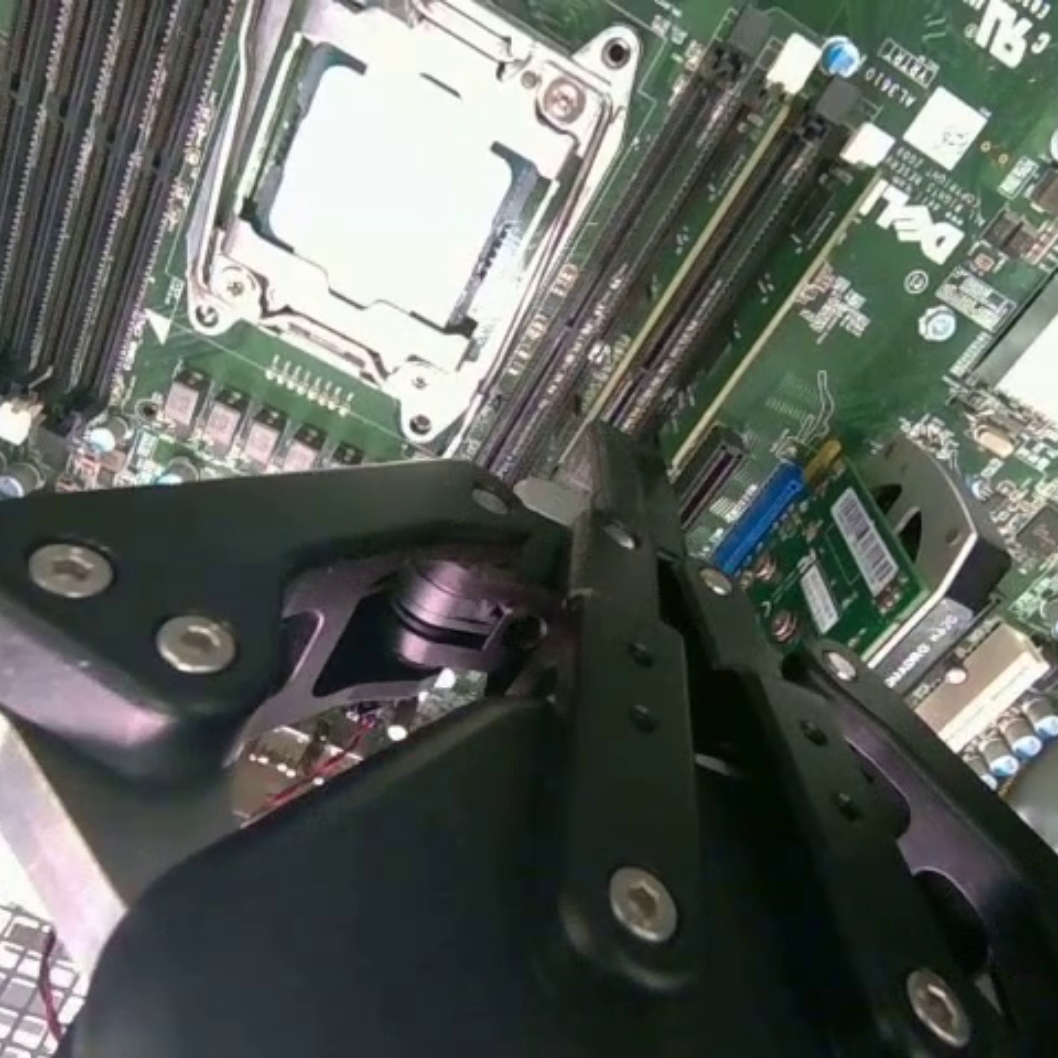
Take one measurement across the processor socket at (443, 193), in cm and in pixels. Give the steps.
Physical size ≈ 7.3 cm
Opposite edges: (242, 88), (556, 253)
Apparent size = √((556 - 242)² + (253 - 88)²) = 355 px
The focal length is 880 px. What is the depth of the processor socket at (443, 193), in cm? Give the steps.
Distance = focal length × physical size / apparent size = 880 × 7.3 / 355 = 18.1 cm
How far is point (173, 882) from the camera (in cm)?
5.7
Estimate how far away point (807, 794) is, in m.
0.086
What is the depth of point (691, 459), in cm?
21.6
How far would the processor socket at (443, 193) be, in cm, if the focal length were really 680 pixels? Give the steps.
Distance = focal length × physical size / apparent size = 680 × 7.3 / 355 = 14.0 cm
